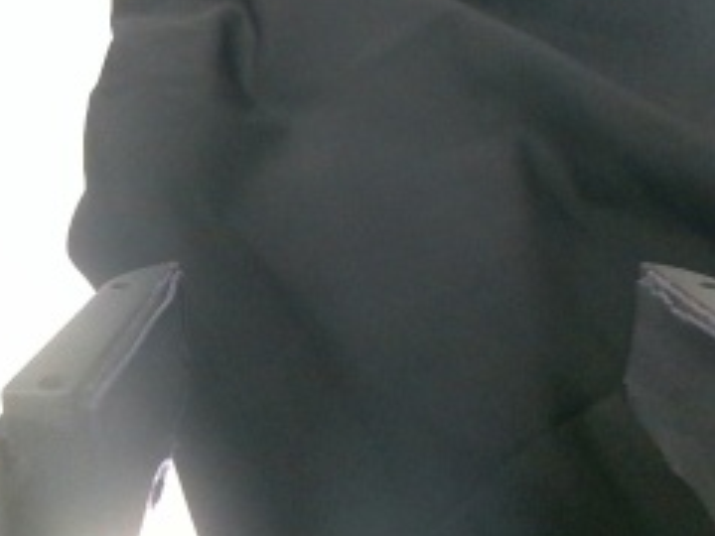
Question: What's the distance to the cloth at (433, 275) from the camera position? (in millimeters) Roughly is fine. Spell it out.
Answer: one hundred fifty-six millimetres

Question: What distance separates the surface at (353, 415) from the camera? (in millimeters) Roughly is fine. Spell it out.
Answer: one hundred thirty-three millimetres

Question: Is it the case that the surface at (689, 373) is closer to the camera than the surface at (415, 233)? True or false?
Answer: true

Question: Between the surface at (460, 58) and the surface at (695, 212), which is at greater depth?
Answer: the surface at (460, 58)

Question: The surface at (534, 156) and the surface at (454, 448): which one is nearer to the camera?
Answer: the surface at (454, 448)

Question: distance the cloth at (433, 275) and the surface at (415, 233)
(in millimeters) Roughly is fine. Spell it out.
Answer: fourteen millimetres

